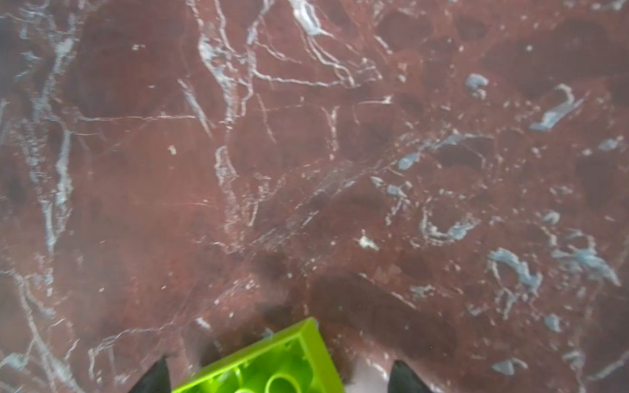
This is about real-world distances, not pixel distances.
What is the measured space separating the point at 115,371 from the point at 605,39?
24.0 cm

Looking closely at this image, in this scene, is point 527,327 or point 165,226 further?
point 165,226

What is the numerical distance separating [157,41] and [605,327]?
0.697 feet

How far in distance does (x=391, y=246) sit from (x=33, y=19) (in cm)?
24.8

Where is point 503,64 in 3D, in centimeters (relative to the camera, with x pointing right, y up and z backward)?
(6.6, 4.4, -11.9)

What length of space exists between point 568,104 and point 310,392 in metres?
0.128

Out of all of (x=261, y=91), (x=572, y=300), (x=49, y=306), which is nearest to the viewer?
(x=572, y=300)

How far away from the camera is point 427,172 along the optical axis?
12.2 cm

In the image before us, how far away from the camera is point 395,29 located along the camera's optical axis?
0.128 metres

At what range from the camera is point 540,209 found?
0.114 metres

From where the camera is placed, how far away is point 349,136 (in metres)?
0.129

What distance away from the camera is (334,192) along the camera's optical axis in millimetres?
129

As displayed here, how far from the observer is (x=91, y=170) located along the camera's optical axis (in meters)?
0.158

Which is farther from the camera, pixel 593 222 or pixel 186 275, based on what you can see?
pixel 186 275

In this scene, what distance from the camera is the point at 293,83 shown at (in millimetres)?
136

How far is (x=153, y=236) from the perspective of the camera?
5.77 inches

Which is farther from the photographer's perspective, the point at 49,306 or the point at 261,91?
the point at 49,306

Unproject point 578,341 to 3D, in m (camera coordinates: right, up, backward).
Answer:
(0.084, -0.044, -0.110)

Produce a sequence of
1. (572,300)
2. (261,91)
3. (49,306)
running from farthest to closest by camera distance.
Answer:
(49,306) → (261,91) → (572,300)

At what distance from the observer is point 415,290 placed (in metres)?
0.120

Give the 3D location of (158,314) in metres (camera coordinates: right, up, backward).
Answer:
(-0.078, -0.054, -0.143)

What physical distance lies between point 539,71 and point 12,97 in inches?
10.95

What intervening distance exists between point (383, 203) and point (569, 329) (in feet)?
0.225
